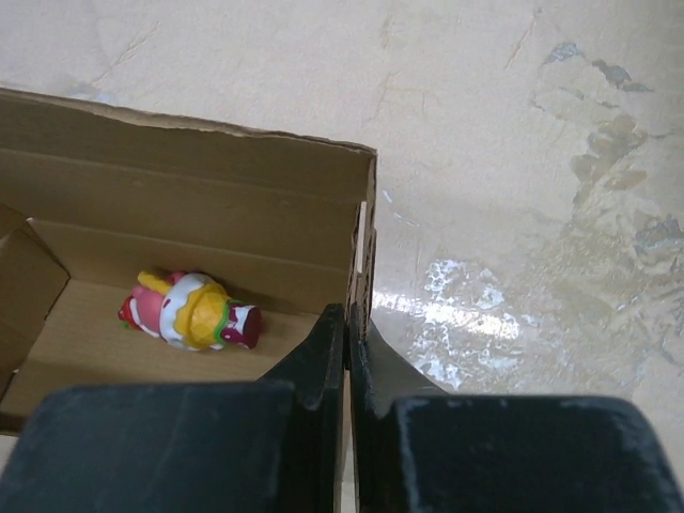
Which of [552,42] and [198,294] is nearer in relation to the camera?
[198,294]

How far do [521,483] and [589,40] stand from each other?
0.341 metres

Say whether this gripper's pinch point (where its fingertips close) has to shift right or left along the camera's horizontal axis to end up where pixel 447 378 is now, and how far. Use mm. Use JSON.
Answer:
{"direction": "right", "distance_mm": 58}

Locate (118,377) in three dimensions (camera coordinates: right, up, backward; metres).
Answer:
(-0.130, -0.064, -0.233)

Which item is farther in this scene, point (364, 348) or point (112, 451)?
point (364, 348)

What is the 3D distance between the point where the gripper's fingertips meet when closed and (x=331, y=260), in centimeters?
4.7

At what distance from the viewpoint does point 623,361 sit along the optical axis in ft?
0.808

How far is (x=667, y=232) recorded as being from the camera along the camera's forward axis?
260 mm

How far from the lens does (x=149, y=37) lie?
282 millimetres

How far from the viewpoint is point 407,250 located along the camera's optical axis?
0.257 m

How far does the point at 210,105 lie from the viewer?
273 millimetres

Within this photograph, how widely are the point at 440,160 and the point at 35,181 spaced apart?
21.2 cm

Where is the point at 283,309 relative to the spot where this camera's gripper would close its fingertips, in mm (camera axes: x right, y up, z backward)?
(-38, -10, -100)

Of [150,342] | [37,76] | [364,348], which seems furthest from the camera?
[37,76]

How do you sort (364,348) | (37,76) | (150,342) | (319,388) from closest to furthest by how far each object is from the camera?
(319,388), (364,348), (150,342), (37,76)

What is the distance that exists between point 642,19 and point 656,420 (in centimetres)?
26.4

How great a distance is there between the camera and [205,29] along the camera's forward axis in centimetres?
28.3

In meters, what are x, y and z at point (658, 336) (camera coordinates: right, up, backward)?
(0.185, -0.044, -0.249)

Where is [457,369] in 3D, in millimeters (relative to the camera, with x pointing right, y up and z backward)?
(63, -62, -245)

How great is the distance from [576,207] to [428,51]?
5.57 inches

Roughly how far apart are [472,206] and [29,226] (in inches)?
9.48

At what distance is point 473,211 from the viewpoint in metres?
0.262

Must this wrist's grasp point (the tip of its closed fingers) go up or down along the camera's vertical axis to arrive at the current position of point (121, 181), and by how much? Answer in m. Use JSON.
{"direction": "up", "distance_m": 0.049}

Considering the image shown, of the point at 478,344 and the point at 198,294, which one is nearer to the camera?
the point at 198,294

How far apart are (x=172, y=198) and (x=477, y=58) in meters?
0.224

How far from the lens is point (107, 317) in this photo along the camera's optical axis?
0.792ft

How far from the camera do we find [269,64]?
27.9 cm
